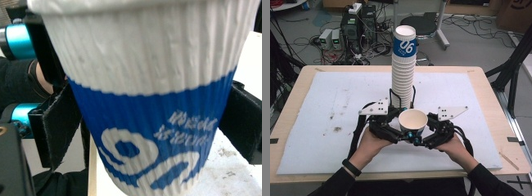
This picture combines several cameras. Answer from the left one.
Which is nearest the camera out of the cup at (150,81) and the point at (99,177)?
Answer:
cup at (150,81)
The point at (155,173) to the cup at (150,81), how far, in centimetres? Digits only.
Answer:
4.5
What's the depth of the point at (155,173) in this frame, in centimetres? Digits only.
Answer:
7.7
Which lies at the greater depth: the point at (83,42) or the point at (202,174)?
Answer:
point at (202,174)
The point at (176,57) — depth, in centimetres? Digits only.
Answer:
5.0
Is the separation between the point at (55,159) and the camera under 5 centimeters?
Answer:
No.
